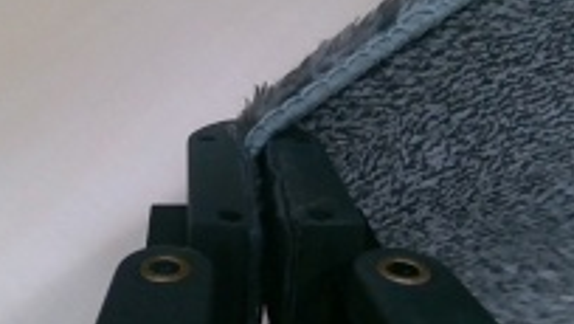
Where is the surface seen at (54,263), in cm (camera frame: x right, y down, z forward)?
(-7.1, 3.1, 18.0)

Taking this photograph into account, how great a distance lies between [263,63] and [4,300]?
117 millimetres

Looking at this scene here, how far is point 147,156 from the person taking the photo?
19.9 cm

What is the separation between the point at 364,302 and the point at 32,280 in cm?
13.7

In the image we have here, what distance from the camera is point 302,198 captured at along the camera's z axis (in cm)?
8.5

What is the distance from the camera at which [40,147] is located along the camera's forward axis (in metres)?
0.198

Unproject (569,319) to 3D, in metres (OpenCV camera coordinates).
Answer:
(0.071, 0.040, 0.169)

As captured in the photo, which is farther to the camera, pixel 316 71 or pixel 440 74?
pixel 440 74

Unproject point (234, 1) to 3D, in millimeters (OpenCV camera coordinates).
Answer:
(-20, -61, 231)

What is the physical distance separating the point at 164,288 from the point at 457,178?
0.104 metres

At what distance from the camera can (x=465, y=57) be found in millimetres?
145

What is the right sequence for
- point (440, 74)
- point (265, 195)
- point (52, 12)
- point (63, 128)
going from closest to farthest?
point (265, 195)
point (440, 74)
point (63, 128)
point (52, 12)

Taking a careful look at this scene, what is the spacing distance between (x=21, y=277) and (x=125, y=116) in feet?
0.207

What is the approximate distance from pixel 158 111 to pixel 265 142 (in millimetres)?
114

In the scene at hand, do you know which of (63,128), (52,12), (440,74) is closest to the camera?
(440,74)

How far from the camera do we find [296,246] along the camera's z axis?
0.079m

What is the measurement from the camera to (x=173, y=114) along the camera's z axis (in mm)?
207

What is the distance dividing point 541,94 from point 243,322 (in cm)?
10.6

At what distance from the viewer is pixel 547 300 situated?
171 mm

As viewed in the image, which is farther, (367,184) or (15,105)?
(15,105)

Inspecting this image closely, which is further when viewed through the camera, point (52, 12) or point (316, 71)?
point (52, 12)

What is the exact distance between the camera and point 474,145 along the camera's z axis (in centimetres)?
15.4

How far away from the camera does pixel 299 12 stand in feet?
0.756
